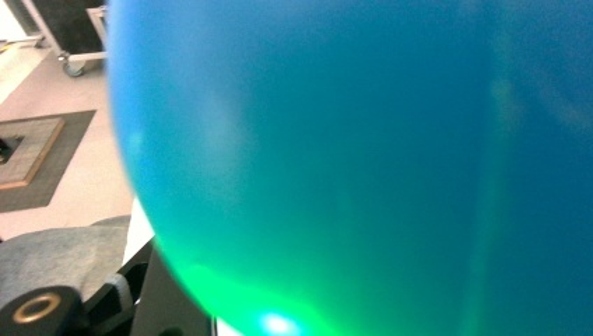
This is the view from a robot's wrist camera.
How much distance separates the camera from pixel (63, 17)?
=> 157 cm.
How much distance separates the camera from pixel (66, 30)?
=> 160 cm.
How much distance separates the camera from pixel (95, 67)?
=> 179 cm.
How much distance separates the camera from pixel (41, 193)?
=> 108 cm.
